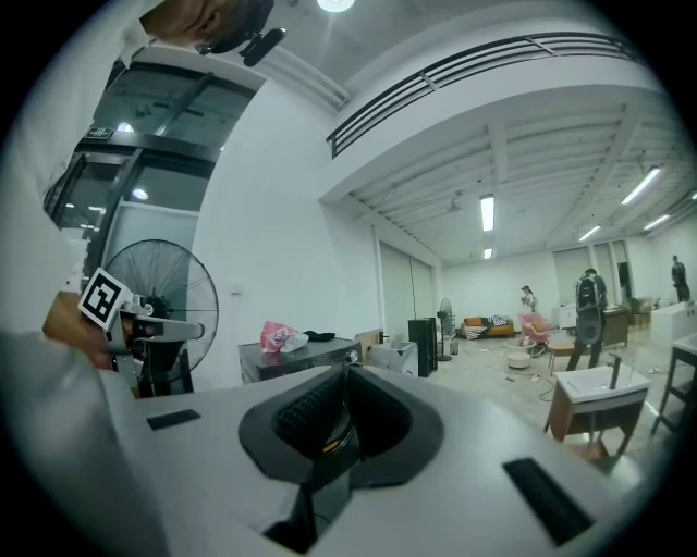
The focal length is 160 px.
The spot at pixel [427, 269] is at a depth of 546.0 centimeters.
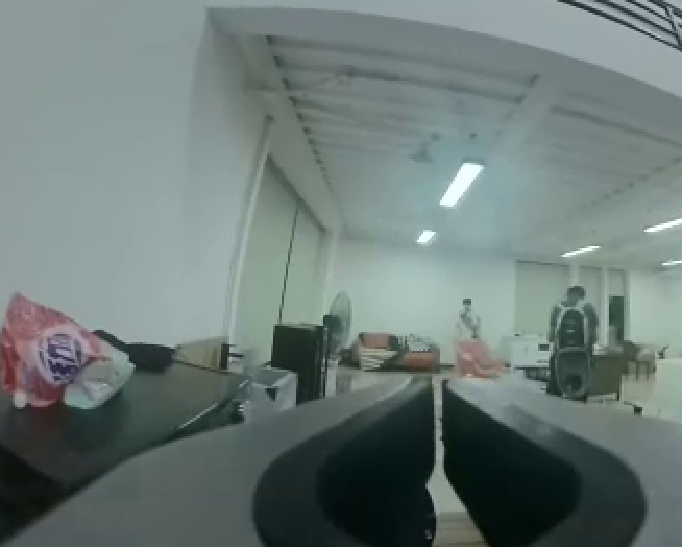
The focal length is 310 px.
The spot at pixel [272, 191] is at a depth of 341.8 centimeters.
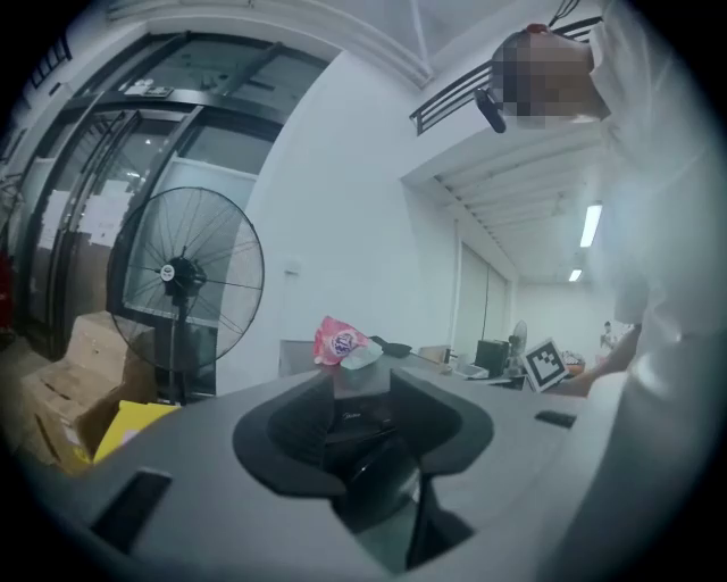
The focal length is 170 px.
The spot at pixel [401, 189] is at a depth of 159.7 centimeters.
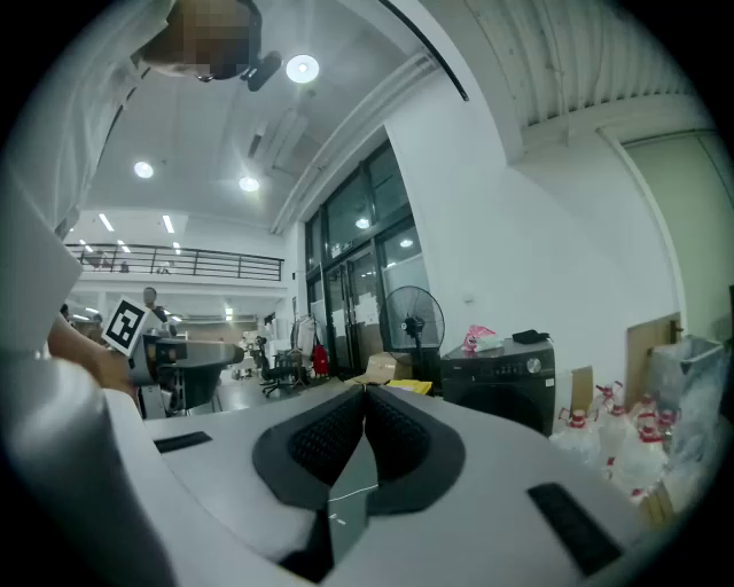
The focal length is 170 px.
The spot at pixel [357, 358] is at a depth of 307.5 centimeters.
